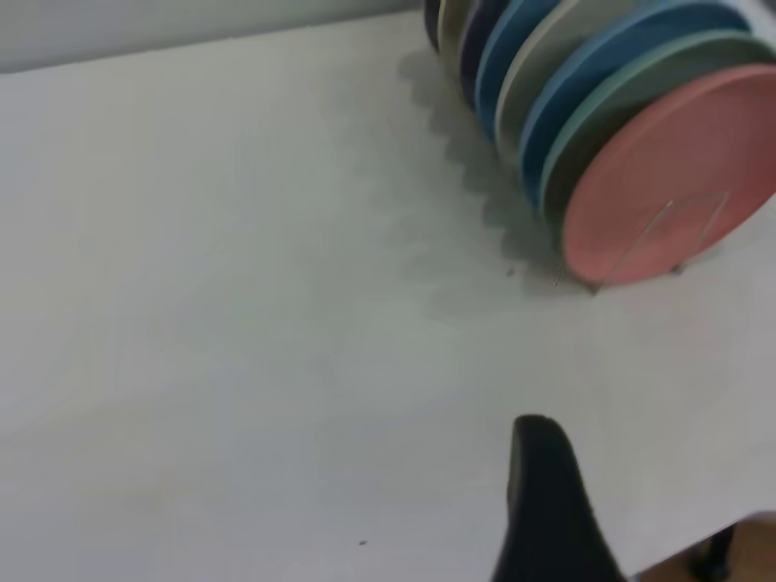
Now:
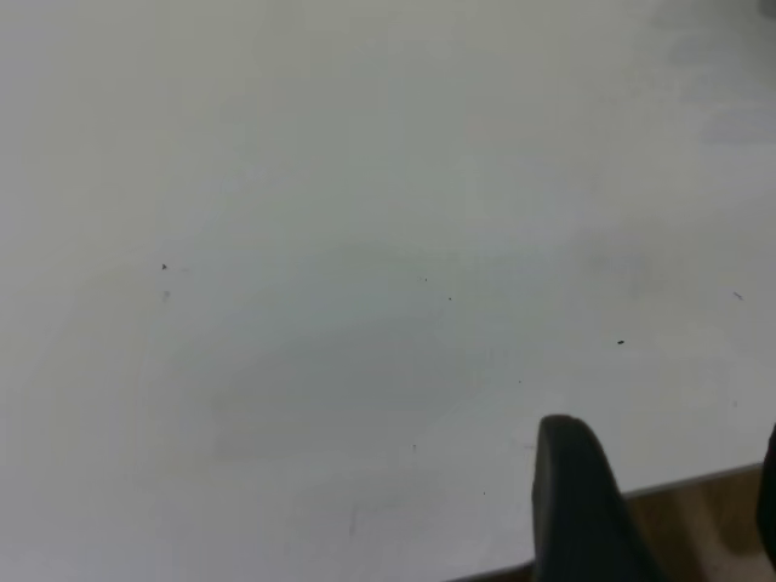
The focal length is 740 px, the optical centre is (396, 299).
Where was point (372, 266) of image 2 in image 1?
[122, 512]
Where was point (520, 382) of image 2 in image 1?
out of view
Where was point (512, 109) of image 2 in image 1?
[276, 313]
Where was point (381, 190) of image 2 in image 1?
[133, 418]
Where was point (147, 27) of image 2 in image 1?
out of view
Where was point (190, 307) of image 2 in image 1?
out of view
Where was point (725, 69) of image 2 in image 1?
[474, 265]
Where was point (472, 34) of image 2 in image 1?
[233, 232]
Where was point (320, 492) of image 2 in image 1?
out of view
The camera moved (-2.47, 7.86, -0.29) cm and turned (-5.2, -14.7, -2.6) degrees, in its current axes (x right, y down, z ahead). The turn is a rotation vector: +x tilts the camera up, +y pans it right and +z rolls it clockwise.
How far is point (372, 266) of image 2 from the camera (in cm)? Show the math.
Same point in image 1: (122, 512)
Lens distortion: small
With the camera's turn undone = (122, 512) rotated by (5.2, 14.7, 2.6) degrees = (320, 423)
Parallax in y = 423 − 266 = 157 px
Pixels from centre = 423 − 299 = 124 px
Depth = (focal length × move down − pixels from centre × move ahead) ÷ parallax = (740 × 7.86 − 124 × (-0.29)) ÷ 157 = (5816.4 − (-35.96)) ÷ 157 = 5852.36 ÷ 157 = 37.3 cm
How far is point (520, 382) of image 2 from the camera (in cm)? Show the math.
Same point in image 1: out of view, so can't triangulate
Depth ≈ 35.5 cm
